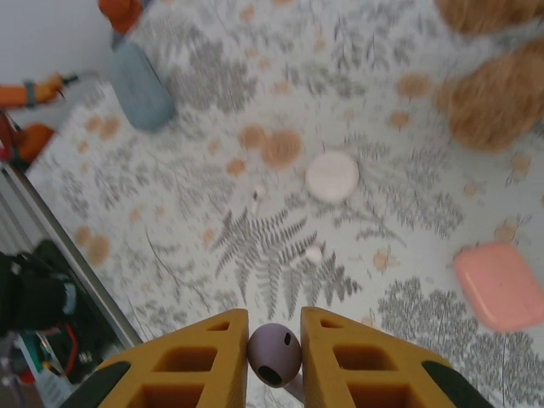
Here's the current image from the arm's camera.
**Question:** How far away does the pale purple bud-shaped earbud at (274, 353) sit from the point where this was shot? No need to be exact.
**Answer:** about 8 centimeters

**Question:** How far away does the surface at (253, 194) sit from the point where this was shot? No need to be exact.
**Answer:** about 35 centimeters

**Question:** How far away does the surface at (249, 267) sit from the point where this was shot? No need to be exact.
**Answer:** about 33 centimeters

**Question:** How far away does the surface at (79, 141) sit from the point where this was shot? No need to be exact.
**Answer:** about 51 centimeters

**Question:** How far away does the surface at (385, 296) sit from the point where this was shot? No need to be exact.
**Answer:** about 28 centimeters

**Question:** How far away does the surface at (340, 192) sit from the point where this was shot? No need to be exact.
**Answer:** about 30 centimeters

